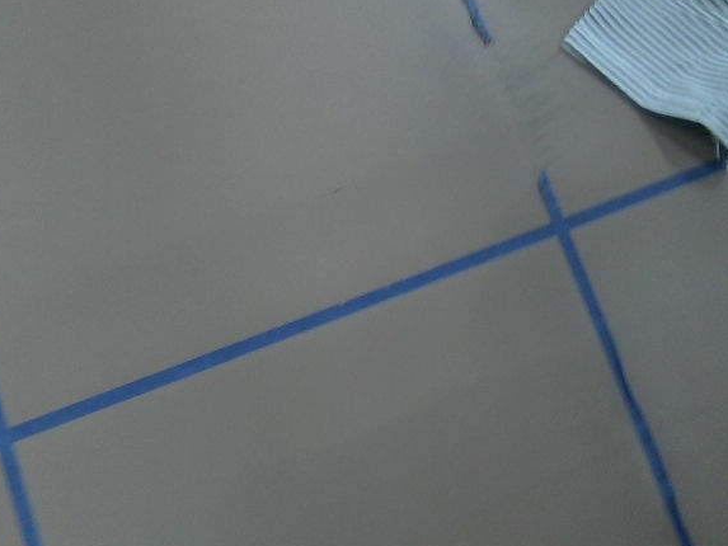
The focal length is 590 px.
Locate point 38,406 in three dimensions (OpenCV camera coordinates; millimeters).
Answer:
(-216, 89, 386)

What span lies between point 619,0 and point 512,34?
0.09 metres

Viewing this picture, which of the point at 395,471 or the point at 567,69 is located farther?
the point at 567,69

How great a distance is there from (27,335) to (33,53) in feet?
0.66

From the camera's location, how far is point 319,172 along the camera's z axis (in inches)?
16.76

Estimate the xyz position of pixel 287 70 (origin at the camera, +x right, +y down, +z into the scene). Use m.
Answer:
(-0.056, -0.149, 0.432)

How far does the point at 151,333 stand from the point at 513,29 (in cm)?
34.7

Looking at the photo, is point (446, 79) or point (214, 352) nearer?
point (214, 352)

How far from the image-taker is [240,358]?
0.40 m

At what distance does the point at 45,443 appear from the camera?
0.38 meters

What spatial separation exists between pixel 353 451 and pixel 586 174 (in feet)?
0.86

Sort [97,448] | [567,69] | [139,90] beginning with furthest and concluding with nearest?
[567,69] → [139,90] → [97,448]

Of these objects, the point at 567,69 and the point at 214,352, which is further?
the point at 567,69

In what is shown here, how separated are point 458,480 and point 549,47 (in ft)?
1.07

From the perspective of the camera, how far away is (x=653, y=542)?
0.42 metres

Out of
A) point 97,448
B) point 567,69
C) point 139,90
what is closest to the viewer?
point 97,448

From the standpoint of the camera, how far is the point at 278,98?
0.43 m

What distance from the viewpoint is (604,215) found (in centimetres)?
44.1

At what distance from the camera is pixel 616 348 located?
432 mm

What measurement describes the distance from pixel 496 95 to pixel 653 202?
141 millimetres

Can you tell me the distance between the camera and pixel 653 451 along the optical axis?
0.42m

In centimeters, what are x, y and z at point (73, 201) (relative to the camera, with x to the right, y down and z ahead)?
(-20.2, -5.0, 40.6)

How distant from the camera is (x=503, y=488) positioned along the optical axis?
1.347 ft
